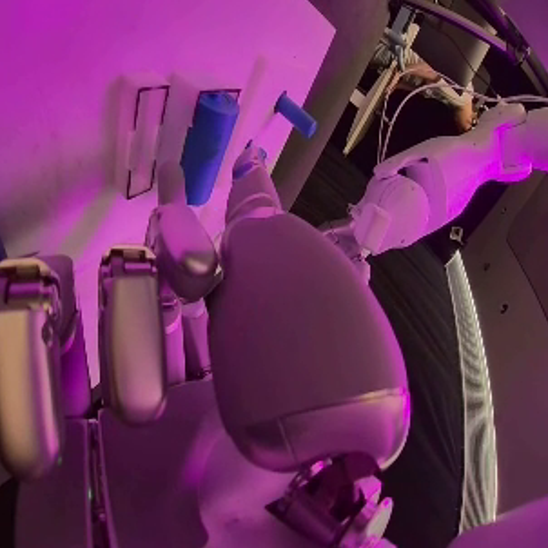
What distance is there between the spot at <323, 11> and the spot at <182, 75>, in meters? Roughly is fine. Roughly 0.19 m in a straight line.
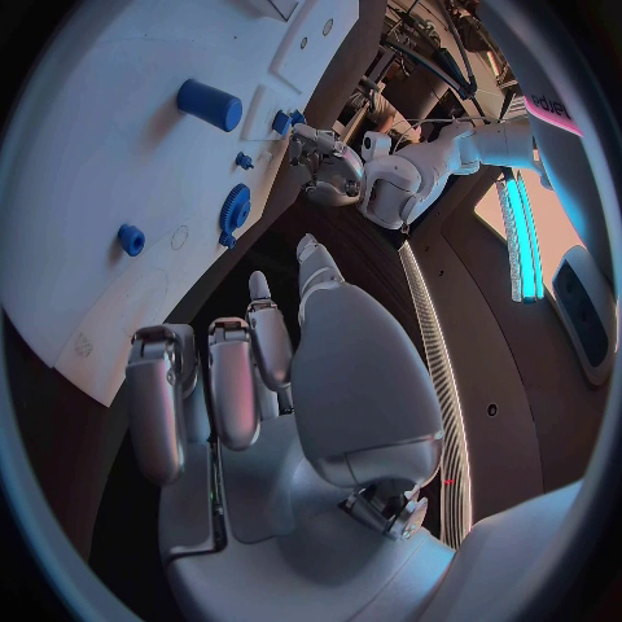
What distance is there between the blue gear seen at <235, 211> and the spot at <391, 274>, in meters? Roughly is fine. Roughly 1.98 m in a straight line.
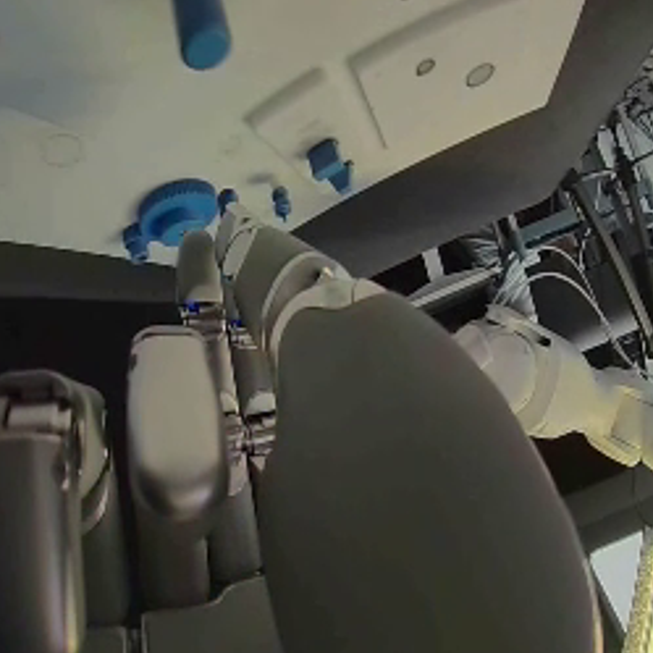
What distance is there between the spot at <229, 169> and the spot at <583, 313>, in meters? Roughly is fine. Roughly 1.47 m in a straight line.
